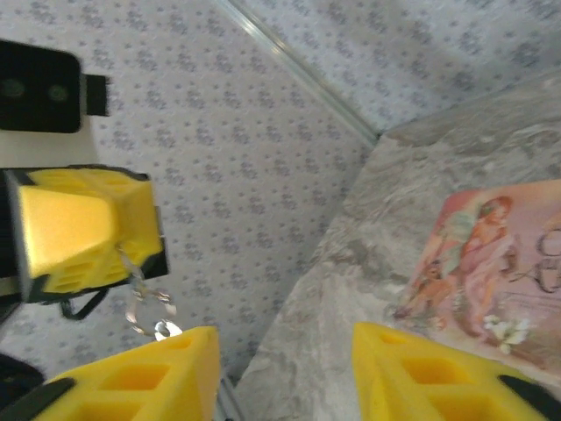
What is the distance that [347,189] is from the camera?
0.943 meters

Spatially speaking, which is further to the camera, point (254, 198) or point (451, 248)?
point (254, 198)

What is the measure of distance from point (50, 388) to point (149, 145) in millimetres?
753

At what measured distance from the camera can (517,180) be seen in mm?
462

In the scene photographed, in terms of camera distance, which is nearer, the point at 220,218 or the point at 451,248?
the point at 451,248

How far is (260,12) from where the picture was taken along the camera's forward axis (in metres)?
0.808

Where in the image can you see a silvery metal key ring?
[147,307]

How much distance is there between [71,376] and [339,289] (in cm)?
60.5

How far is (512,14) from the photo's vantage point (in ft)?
1.682

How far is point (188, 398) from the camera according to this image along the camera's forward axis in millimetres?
70

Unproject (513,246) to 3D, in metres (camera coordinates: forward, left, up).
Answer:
(0.314, -0.214, -0.033)

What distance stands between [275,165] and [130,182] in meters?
0.722

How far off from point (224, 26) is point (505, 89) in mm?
622

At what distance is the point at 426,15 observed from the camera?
0.589 meters

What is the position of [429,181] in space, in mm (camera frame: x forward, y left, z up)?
(615, -267, 52)

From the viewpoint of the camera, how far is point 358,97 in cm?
88.0

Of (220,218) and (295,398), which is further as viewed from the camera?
(220,218)

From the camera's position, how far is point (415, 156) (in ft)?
2.316
